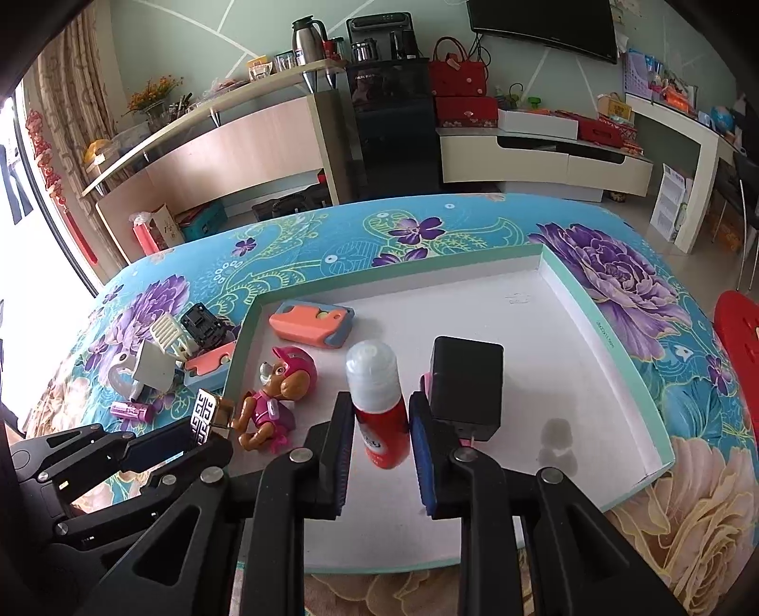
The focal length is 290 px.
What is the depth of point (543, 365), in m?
0.193
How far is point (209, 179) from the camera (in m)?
1.269
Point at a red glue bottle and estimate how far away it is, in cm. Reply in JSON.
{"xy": [370, 360], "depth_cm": 9.5}
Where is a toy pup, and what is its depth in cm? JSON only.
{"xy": [291, 377], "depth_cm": 18.7}
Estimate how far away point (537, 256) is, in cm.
25.4
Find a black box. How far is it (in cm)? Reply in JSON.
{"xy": [467, 368], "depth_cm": 15.2}
